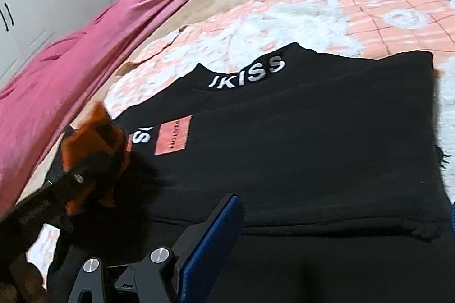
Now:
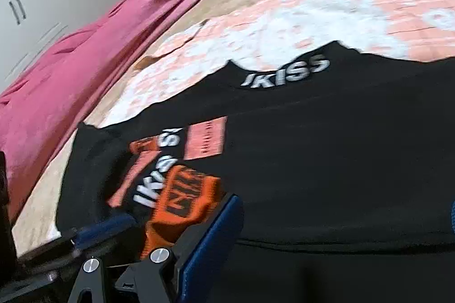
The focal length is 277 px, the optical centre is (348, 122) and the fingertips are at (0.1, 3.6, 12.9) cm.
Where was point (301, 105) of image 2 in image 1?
[259, 102]
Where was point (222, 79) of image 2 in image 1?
[192, 81]
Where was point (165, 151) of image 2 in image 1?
[138, 147]
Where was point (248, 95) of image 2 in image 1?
[214, 95]
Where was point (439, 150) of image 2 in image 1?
[380, 140]
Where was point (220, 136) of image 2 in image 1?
[185, 133]
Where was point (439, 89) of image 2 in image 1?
[386, 84]
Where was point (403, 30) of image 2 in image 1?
[362, 31]
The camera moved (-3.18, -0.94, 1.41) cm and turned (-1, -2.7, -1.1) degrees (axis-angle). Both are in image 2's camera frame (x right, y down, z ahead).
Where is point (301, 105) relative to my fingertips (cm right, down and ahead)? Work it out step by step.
In image 1: (259, 102)
Lens distortion: too large to triangulate
Estimated depth ≈ 24.4 cm
Right of the camera = (x - centre x) · depth / focal length = (301 - 348) · 24.4 / 277 = -4.1 cm
Down from the camera = (y - centre y) · depth / focal length = (105 - 122) · 24.4 / 277 = -1.5 cm
From the fingertips = (right, down, depth) - fingertips = (-4.1, -1.5, 24.4) - (0.1, 3.6, 12.9) = (-4.2, -5.1, 11.5) cm
Is that point where the fingertips would close? no
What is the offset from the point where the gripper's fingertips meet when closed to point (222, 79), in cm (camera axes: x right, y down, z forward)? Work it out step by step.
In image 1: (192, 81)
Lens distortion: too large to triangulate
Estimated depth ≈ 29.2 cm
Right of the camera ≈ -14.5 cm
Down from the camera ≈ -5.0 cm
From the fingertips = (right, down, depth) - fingertips = (-14.5, -5.0, 29.2) - (0.1, 3.6, 12.9) = (-14.6, -8.6, 16.3) cm
Is that point where the fingertips would close? no
